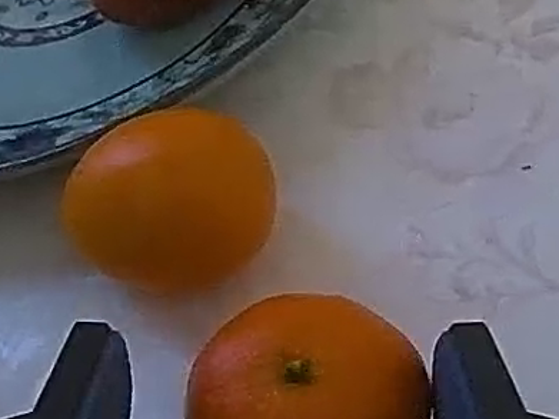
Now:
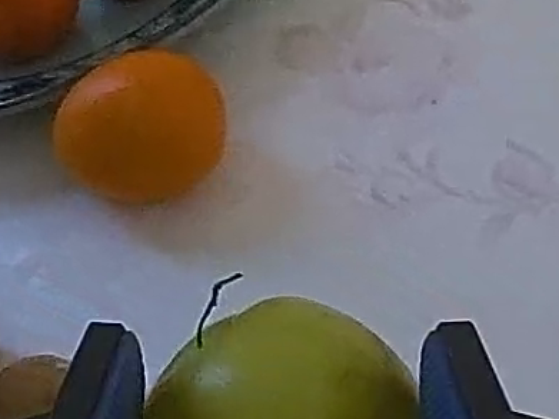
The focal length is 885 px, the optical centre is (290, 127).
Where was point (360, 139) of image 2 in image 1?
[438, 213]
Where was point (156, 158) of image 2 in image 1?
[190, 233]
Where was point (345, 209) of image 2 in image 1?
[422, 305]
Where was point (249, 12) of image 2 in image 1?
[297, 46]
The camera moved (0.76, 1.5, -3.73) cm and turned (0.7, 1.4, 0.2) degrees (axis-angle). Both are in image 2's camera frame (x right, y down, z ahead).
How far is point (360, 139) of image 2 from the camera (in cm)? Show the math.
In image 1: (438, 213)
Lens distortion: small
Corrected for the turn = (438, 213) rotated by (-0.7, -1.4, -0.2) degrees = (416, 223)
Disparity in y = 223 - 139 = 84 px
Pixels from centre = 223 - 127 = 96 px
Depth = (focal length * move down - pixels from centre * move ahead) / disparity = (885 * 1.5 - 96 * (-3.73)) / 84 = (1327.5 - (-358.08)) / 84 = 1685.58 / 84 = 20.1 cm
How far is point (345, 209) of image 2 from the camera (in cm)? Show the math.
In image 1: (422, 305)
Lens distortion: small
Corrected for the turn = (422, 305) rotated by (-0.7, -1.4, -0.2) degrees = (401, 315)
Disparity in y = 315 - 209 = 106 px
Pixels from centre = 315 - 127 = 188 px
Depth = (focal length * move down - pixels from centre * move ahead) / disparity = (885 * 1.5 - 188 * (-3.73)) / 106 = (1327.5 - (-701.24)) / 106 = 2028.74 / 106 = 19.1 cm
